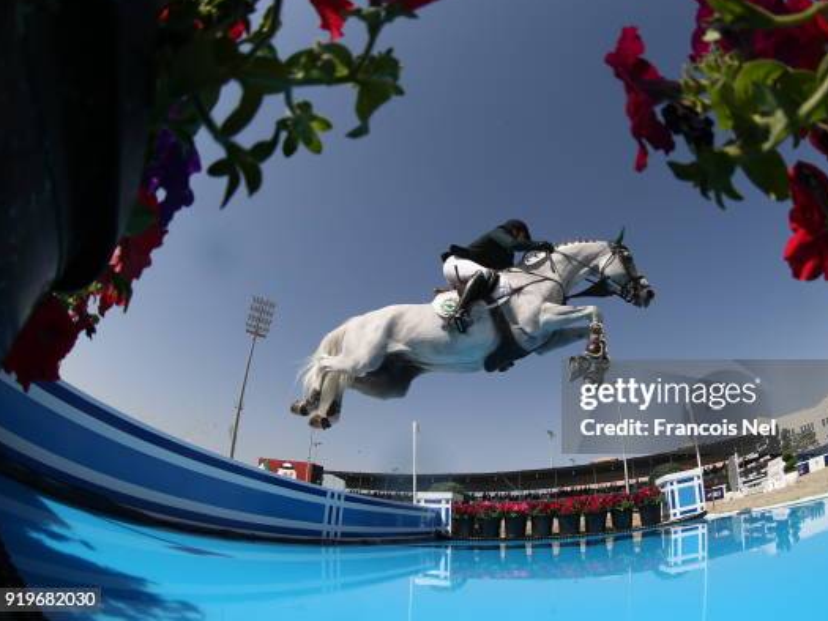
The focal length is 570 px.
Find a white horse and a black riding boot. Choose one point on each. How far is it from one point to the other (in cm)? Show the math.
White horse: pixel (486, 341), depth ≈ 405.5 cm
Black riding boot: pixel (472, 297), depth ≈ 405.8 cm
Difference across the image ≈ 32.7 cm
Depth difference = 405.8 - 405.5 = 0.3 cm
Distance = √(difference across the image² + depth difference²) = √(32.7² + 0.3²) = 32.7 cm
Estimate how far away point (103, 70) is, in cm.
115.6
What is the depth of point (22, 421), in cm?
387.1
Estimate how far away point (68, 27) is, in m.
1.130
